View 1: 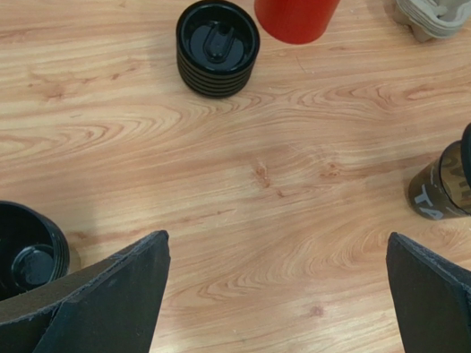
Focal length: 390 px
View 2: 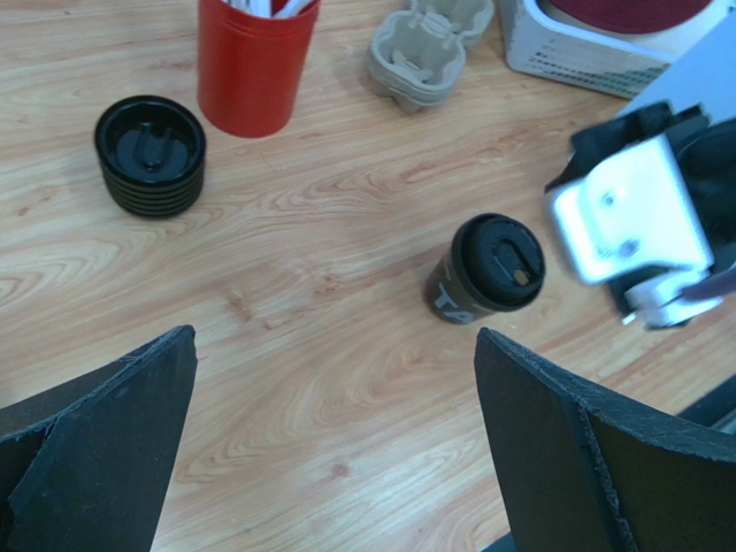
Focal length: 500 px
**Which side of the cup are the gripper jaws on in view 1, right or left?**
left

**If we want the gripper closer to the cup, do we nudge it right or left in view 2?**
left

